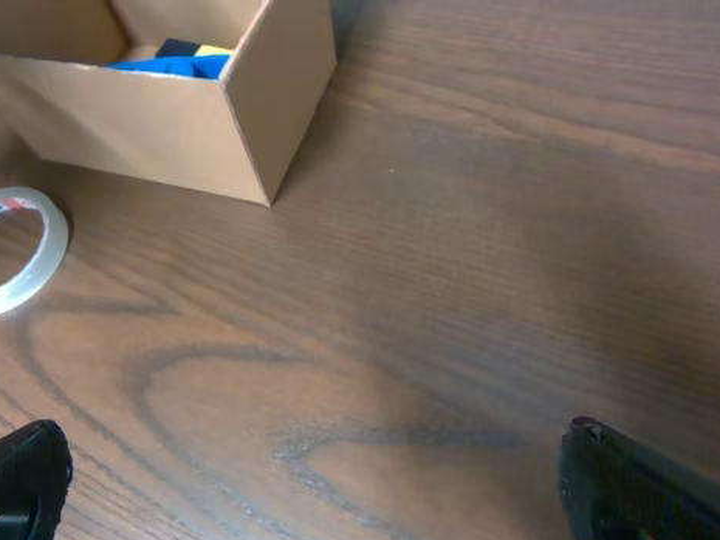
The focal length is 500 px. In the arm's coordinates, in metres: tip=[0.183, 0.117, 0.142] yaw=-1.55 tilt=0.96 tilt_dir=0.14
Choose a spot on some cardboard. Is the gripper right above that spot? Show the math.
Cardboard: pixel (198, 133)
Going straight down, the gripper lands at: (367, 521)
Gap right in the image ≈ -0.078 m
Gap up in the image ≈ 0.189 m
Image right, in the arm's axes = (cos(yaw), sin(yaw)) = (cos(-1.55), sin(-1.55)) = (0.021, -1.000)
Image up, in the arm's axes = (-sin(yaw), cos(yaw)) = (1.000, 0.021)
Move = gap right · image right + gap up · image up = -0.078 · (0.021, -1.000) + 0.189 · (1.000, 0.021) = (0.187, 0.082) m
New position = tip + move = (0.183, 0.117) + (0.187, 0.082) = (0.370, 0.199) m
Distance to move = √(0.187² + 0.082²) = 0.204 m
Lined up (within 0.02 m)? 0.204 ≥ 0.02, so no
